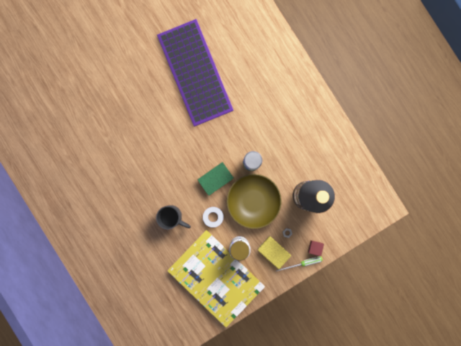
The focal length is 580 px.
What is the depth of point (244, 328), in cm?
267.2
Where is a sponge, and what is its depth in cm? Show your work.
Location: (215, 179)
Edges: (203, 187), (228, 169)
Apparent size = √((228 - 203)² + (187 - 169)²) = 31 px
Physical size ≈ 9.0 cm
Depth = focal length × physical size / apparent size = 580 × 9.0 / 31 = 168.4 cm
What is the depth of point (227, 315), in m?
1.72
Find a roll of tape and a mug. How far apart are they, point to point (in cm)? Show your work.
Roll of tape: pixel (216, 211), depth ≈ 173.6 cm
Mug: pixel (170, 218), depth ≈ 175.1 cm
Offset across the image ≈ 14.1 cm
Depth offset = 175.1 - 173.6 = 1.5 cm
Distance = √(offset across the image² + depth offset²) = √(14.1² + 1.5²) = 14.2 cm
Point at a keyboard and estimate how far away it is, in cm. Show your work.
Location: (195, 72)
Edges: (176, 27), (213, 118)
Apparent size = √((213 - 176)² + (118 - 27)²) = 98 px
Physical size ≈ 29.9 cm
Depth = focal length × physical size / apparent size = 580 × 29.9 / 98 = 177.0 cm
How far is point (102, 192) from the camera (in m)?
1.76
